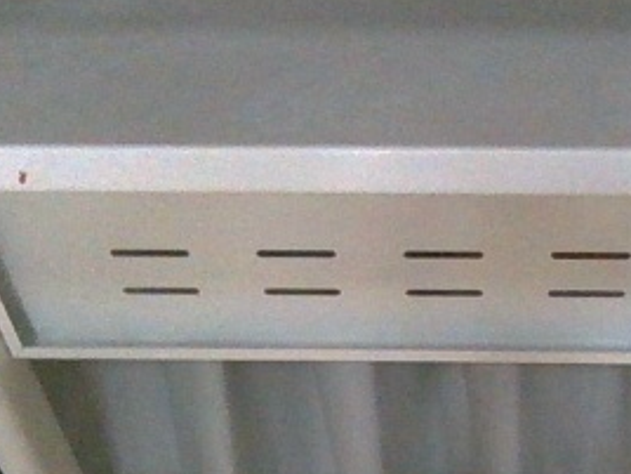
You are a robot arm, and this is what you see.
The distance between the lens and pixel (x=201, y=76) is 45 centimetres.
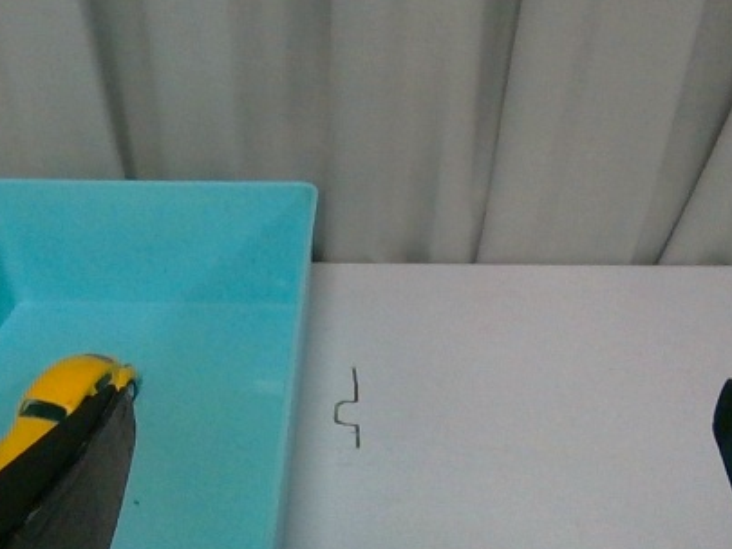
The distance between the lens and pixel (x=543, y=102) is 46 centimetres.
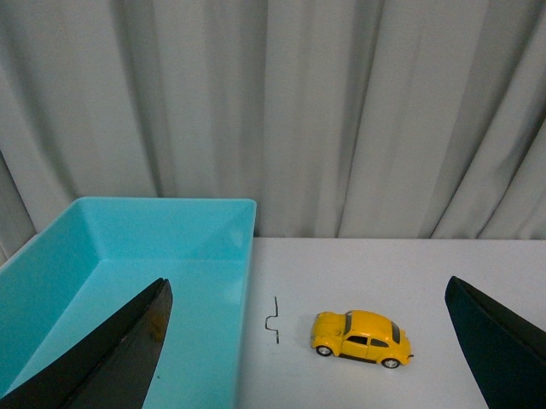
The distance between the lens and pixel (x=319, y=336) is 37 centimetres.
